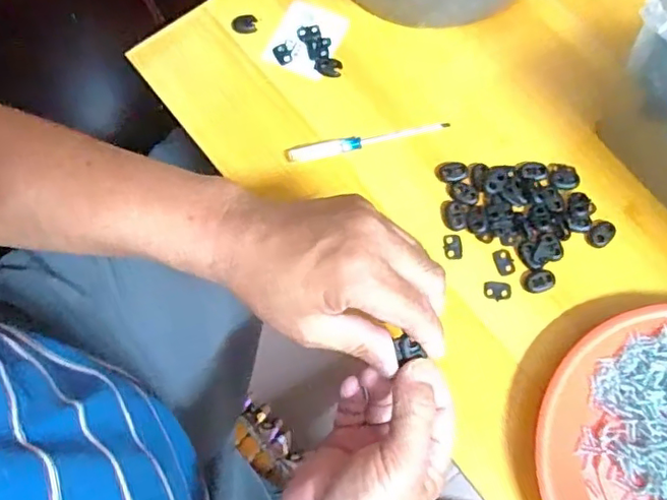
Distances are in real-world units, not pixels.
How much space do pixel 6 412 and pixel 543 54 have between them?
1.419 ft

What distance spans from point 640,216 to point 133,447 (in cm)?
37.5

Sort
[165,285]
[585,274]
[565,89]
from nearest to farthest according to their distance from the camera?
[585,274] < [565,89] < [165,285]

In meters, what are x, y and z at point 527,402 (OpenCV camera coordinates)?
(0.129, 0.102, 0.393)

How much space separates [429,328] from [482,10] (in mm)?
274

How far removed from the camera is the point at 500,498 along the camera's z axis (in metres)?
0.378

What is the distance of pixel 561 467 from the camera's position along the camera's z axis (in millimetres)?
376

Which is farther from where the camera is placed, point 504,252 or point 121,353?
point 121,353

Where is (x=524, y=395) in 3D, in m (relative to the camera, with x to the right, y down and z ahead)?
(0.128, 0.098, 0.394)

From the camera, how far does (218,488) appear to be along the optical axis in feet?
1.591

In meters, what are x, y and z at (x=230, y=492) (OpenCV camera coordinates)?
(-0.084, 0.198, 0.490)

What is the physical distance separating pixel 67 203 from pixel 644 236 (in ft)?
1.246

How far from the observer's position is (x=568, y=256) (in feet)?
1.367

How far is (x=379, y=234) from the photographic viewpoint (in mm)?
305

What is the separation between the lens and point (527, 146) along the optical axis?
44.3cm

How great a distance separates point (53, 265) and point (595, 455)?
42.2 cm

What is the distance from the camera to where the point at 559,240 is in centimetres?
41.8

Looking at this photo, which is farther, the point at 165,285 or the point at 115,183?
the point at 165,285

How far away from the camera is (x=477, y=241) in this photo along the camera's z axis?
42.3cm

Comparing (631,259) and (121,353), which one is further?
(121,353)

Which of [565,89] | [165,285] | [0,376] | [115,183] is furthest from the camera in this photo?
[165,285]

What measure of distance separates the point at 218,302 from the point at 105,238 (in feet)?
0.643

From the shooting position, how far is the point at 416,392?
323mm
